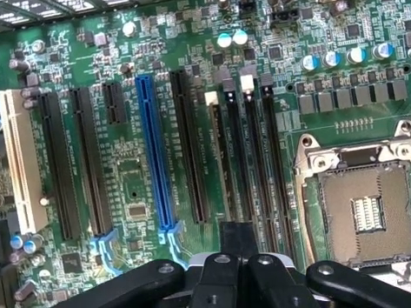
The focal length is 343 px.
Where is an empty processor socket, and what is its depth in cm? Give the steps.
Position in the image: (363, 212)
Edges: (362, 166), (375, 265)
Size in the image = √((375 − 362)² + (265 − 166)²) = 100 px
Real size ≈ 5.8 cm
Distance from the camera = focal length × real size ÷ size in the image = 343 × 5.8 ÷ 100 = 19.9 cm
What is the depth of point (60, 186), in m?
0.20
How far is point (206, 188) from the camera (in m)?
0.21
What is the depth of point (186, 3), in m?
0.20
